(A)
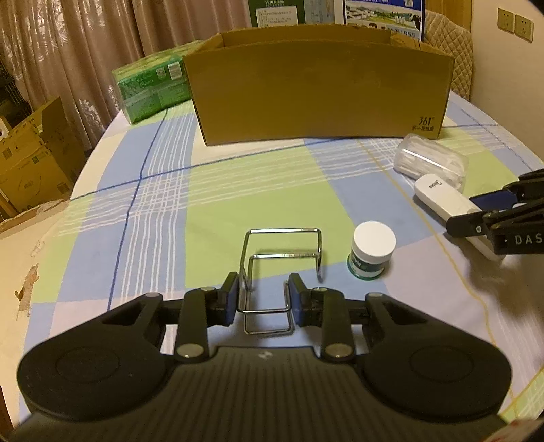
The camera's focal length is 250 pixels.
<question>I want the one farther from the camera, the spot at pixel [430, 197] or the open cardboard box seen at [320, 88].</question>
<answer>The open cardboard box seen at [320, 88].</answer>
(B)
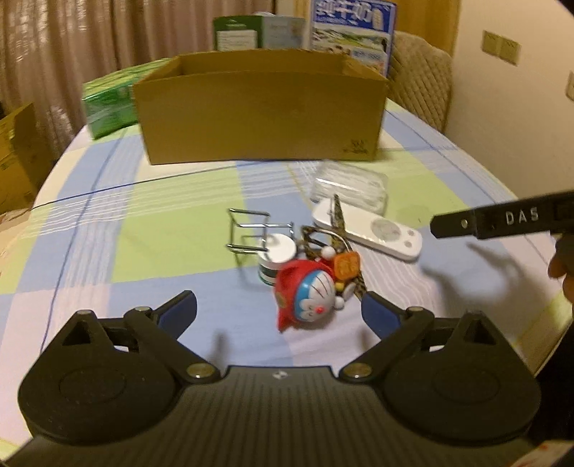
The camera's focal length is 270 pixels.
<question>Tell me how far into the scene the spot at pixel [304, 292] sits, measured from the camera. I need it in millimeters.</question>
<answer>171 millimetres.</answer>
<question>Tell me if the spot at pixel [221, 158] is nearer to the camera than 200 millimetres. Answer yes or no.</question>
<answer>No.</answer>
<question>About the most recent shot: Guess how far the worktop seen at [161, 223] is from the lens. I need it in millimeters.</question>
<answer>276 millimetres.</answer>
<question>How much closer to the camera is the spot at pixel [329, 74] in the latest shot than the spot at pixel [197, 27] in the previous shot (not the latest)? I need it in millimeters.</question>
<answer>820 millimetres.</answer>
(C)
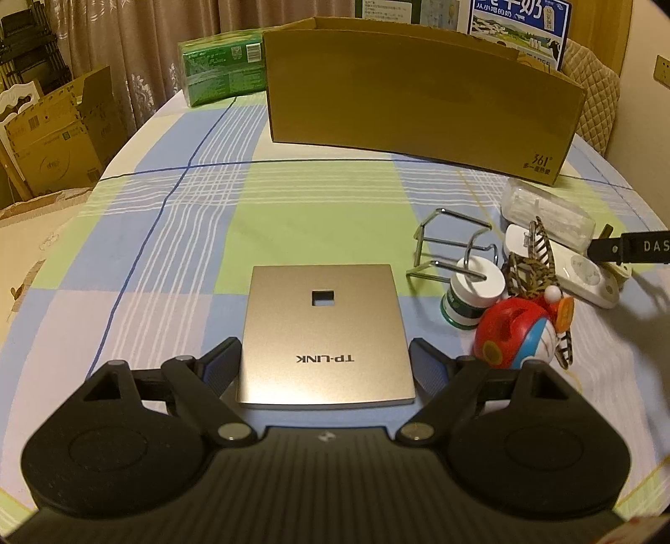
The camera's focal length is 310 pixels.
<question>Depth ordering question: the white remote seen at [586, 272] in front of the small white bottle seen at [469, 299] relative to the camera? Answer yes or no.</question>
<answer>No.</answer>
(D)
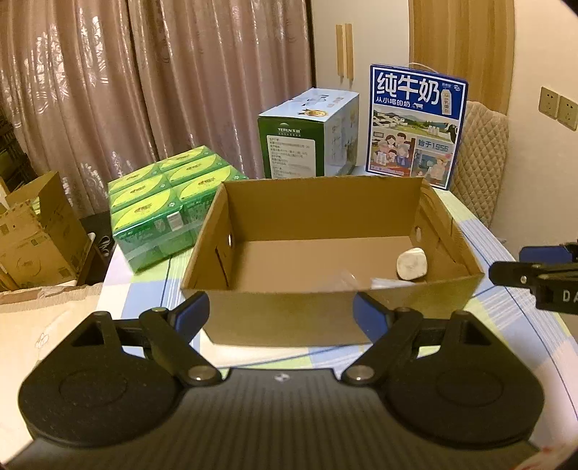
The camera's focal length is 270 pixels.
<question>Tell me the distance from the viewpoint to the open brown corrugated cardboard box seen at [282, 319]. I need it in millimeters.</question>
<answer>280 millimetres.</answer>
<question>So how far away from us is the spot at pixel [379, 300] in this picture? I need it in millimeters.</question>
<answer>250 millimetres.</answer>
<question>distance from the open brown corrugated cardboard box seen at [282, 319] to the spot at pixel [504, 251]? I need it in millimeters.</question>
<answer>475 millimetres.</answer>
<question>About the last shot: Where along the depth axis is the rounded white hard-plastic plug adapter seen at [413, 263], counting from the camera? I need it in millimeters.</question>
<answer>379 millimetres.</answer>
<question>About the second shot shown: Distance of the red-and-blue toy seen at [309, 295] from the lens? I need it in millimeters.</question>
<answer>170 millimetres.</answer>
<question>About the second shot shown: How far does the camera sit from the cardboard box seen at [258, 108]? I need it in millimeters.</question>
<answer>310 millimetres.</answer>
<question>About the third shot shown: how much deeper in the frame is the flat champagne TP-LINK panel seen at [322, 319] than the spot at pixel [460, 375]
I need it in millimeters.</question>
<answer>76 millimetres.</answer>
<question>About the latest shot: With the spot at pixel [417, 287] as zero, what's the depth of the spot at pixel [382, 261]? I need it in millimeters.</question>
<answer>195 millimetres.</answer>
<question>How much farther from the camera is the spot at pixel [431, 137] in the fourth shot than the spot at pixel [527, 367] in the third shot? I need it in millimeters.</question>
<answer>449 millimetres.</answer>
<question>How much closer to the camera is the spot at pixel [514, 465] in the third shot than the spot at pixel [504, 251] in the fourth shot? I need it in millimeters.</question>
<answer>367 millimetres.</answer>
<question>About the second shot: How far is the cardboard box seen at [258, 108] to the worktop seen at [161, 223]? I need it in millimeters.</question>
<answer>181 millimetres.</answer>
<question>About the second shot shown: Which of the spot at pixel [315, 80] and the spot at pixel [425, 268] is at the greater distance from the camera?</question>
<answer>The spot at pixel [315, 80].</answer>
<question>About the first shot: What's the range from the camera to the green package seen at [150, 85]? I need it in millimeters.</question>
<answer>394 millimetres.</answer>
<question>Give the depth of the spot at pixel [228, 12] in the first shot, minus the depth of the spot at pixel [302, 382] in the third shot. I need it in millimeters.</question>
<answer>916 millimetres.</answer>
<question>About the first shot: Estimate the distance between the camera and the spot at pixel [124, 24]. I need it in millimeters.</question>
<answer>940 millimetres.</answer>
